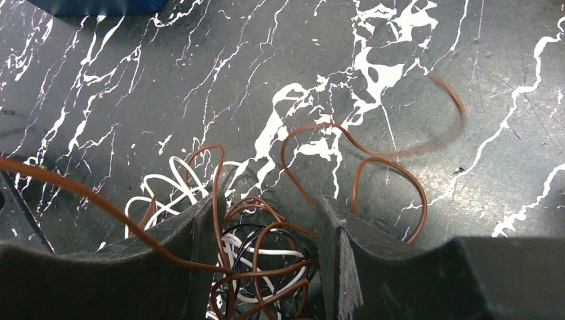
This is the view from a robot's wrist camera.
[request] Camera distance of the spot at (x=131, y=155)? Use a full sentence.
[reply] From the lens, the spot at (x=131, y=155) is about 21.8 cm away.
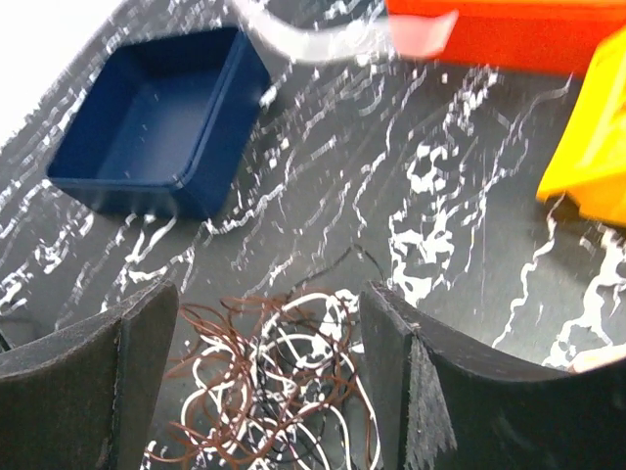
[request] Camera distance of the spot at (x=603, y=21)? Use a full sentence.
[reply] From the lens, the spot at (x=603, y=21) is about 27.8 cm away.
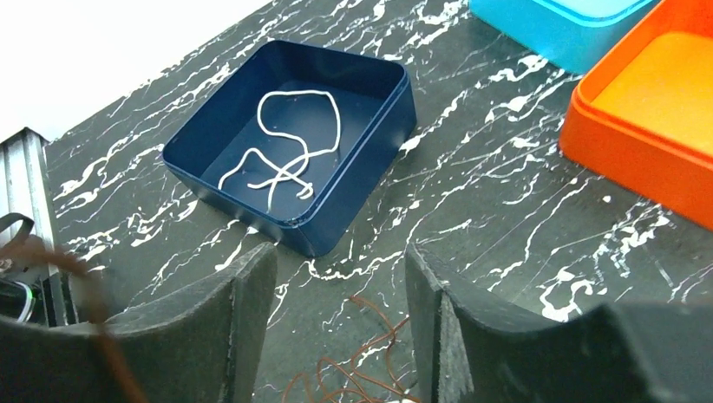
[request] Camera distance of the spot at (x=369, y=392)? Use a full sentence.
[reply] From the lens, the spot at (x=369, y=392) is about 25.3 cm away.
